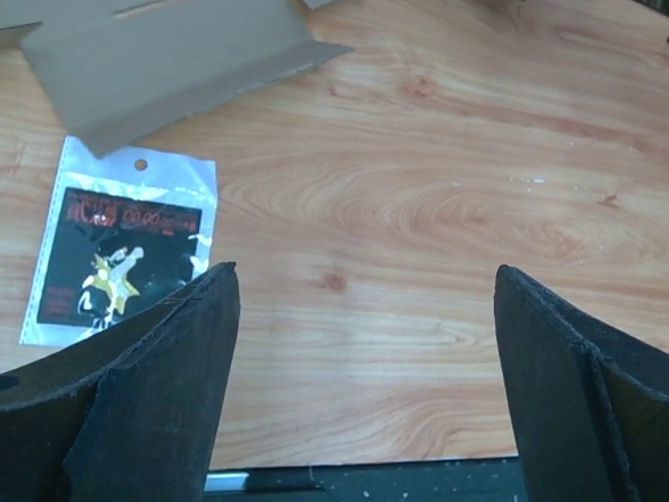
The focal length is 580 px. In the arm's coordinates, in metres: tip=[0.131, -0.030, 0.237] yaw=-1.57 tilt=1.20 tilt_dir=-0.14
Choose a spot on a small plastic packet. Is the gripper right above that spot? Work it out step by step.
Small plastic packet: at (132, 207)
Where the gripper would land: (238, 331)
Error right in the picture ≈ -0.070 m
Error up in the picture ≈ 0.071 m
Picture right, in the arm's axes = (cos(yaw), sin(yaw)) = (cos(-1.57), sin(-1.57)) = (0.001, -1.000)
Picture up, in the arm's axes = (-sin(yaw), cos(yaw)) = (1.000, 0.001)
Move = error right · picture right + error up · picture up = -0.070 · (0.001, -1.000) + 0.071 · (1.000, 0.001) = (0.071, 0.070) m
Target = tip + move = (0.131, -0.030) + (0.071, 0.070) = (0.202, 0.040) m
Distance to move = √(0.071² + 0.070²) = 0.100 m
Lined up (within 0.02 m)? 0.100 ≥ 0.02, so no
